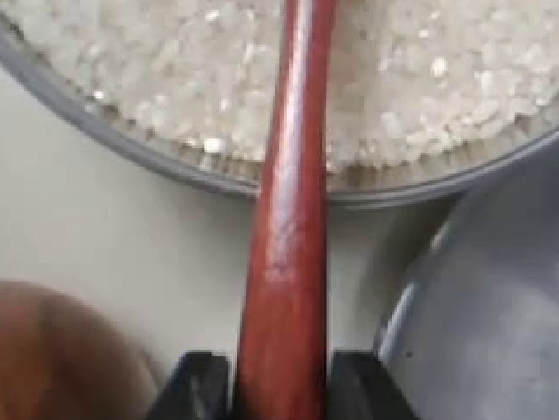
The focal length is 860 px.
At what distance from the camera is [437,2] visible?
0.462 feet

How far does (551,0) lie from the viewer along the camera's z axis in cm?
14.1

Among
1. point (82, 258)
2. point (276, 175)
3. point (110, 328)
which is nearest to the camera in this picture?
point (276, 175)

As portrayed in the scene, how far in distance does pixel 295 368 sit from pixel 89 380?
53 mm

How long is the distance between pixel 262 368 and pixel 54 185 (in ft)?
0.332

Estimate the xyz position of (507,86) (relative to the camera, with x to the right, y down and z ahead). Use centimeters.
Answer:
(3.8, -2.1, 14.3)

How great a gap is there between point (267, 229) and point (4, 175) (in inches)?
3.88

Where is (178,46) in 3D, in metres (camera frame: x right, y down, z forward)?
(-0.016, -0.027, 0.138)

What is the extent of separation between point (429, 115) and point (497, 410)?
9.3cm

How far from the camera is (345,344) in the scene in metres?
0.206

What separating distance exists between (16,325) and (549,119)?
0.097 m

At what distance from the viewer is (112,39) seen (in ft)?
0.448

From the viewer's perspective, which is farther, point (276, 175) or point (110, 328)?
point (110, 328)

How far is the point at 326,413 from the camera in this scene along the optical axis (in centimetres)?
11.0

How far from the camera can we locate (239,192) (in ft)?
0.442

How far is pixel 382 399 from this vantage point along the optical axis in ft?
0.331

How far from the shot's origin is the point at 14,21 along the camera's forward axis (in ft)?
0.440

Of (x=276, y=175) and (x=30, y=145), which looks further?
(x=30, y=145)

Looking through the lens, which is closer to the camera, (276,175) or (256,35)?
(276,175)

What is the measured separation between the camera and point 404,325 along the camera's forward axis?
190 millimetres

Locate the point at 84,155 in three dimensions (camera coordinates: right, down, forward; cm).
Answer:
(-4.4, -1.2, 19.5)

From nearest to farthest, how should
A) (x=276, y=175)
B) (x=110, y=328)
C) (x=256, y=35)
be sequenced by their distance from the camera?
1. (x=276, y=175)
2. (x=256, y=35)
3. (x=110, y=328)

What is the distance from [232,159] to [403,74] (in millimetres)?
32
